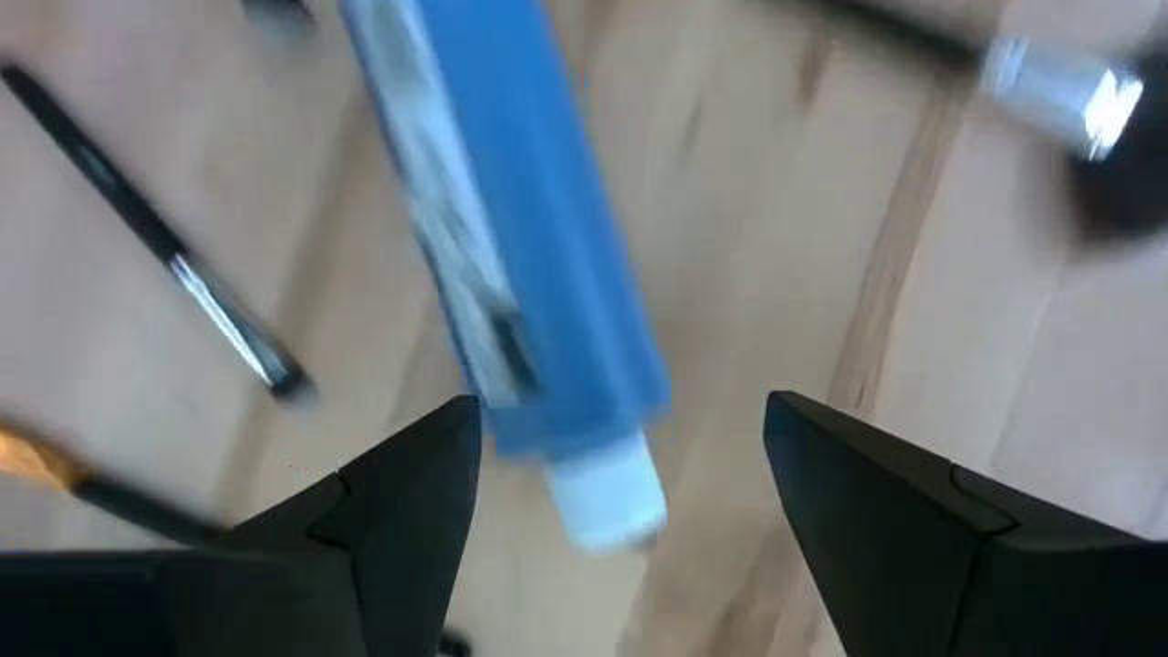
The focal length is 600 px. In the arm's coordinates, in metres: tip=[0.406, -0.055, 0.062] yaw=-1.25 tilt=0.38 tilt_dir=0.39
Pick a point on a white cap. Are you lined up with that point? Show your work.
White cap: at (603, 502)
Where the gripper would land: (628, 411)
Gap right in the image ≈ -0.005 m
Gap up in the image ≈ -0.022 m
Image right, in the arm's axes = (cos(yaw), sin(yaw)) = (cos(-1.25), sin(-1.25)) = (0.315, -0.949)
Image up, in the arm's axes = (-sin(yaw), cos(yaw)) = (0.949, 0.315)
Move = gap right × image right + gap up × image up = -0.005 × (0.315, -0.949) + (-0.022) × (0.949, 0.315) = (-0.022, -0.002) m
Goal = tip + move = (0.406, -0.055) + (-0.022, -0.002) = (0.384, -0.057) m
Length of the move = √((-0.022)² + (-0.002)²) = 0.022 m
Lined up (within 0.02 m)? 0.022 ≥ 0.02, so no
